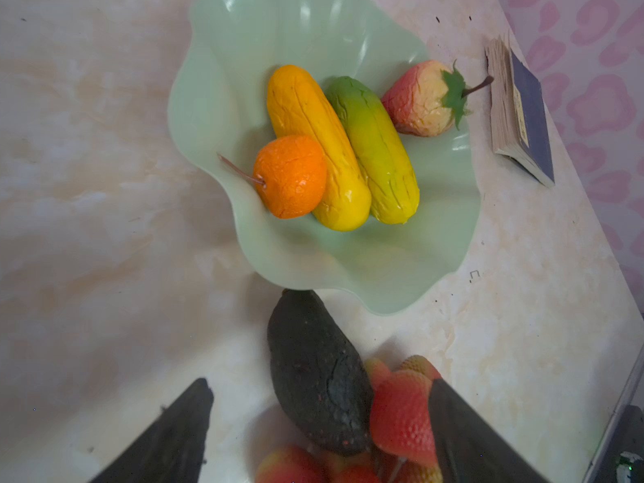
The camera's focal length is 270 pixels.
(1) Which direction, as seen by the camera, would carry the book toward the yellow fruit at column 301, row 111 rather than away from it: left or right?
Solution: Left.
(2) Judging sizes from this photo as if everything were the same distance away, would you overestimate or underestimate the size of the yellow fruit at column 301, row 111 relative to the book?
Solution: Overestimate.
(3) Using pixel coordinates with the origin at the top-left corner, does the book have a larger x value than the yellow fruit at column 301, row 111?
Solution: Yes.
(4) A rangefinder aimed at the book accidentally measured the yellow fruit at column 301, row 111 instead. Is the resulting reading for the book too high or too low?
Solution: Too low.
